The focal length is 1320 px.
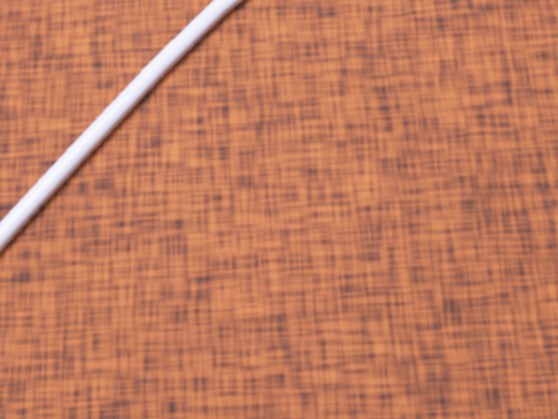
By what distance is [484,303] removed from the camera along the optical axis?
443 millimetres

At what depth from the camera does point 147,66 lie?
484 millimetres

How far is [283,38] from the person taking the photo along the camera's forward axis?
0.493 metres

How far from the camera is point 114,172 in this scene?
0.471 meters
